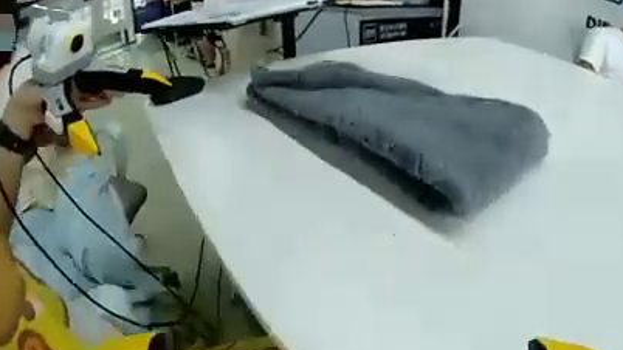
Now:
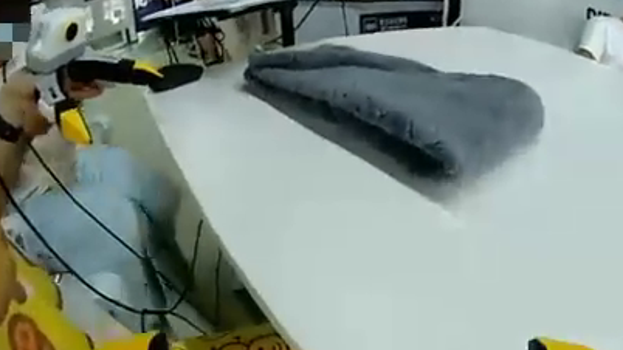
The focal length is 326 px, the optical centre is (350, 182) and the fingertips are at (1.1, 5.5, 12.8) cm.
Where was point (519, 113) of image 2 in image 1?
[525, 143]
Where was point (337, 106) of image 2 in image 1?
[344, 134]
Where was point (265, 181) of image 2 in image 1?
[270, 209]
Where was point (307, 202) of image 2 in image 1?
[313, 233]
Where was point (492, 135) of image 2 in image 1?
[498, 167]
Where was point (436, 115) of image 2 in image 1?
[442, 146]
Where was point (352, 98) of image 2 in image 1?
[360, 128]
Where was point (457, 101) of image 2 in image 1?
[464, 132]
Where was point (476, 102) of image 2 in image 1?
[482, 132]
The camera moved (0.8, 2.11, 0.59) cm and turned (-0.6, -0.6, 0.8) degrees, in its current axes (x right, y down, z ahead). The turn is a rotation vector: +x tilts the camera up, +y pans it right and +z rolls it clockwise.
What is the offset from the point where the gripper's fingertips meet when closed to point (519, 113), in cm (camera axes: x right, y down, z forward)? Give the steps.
In image 1: (525, 143)
Lens distortion: too large to triangulate
Estimated depth: about 28.4 cm
Right of the camera: about 16.7 cm
Down from the camera: about -6.7 cm
Offset = (right, down, depth) - fingertips = (16.7, -6.7, 28.4) - (1.1, 5.5, 12.8) = (15.6, -12.2, 15.6) cm
Would the fingertips close on that exact spot? no
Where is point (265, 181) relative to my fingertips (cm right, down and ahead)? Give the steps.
In image 1: (270, 209)
Lens distortion: small
Corrected for the turn = (270, 209) rotated by (0.6, 0.6, -0.8) degrees = (274, 207)
Parallax in y = 207 - 181 = 26 px
Pixels from centre = 207 - 182 = 25 px
Depth = (focal length * move down - pixels from centre * move ahead) / parallax = (326 * 2.11 - 25 * 0.59) / 26 = (687.86 - 14.75) / 26 = 673.11 / 26 = 25.9 cm
Right of the camera: about -6.9 cm
Down from the camera: about 0.0 cm
Offset = (right, down, depth) - fingertips = (-6.9, 0.0, 25.9) - (1.1, 5.5, 12.8) = (-8.0, -5.5, 13.1) cm
Would the fingertips close on that exact spot? no
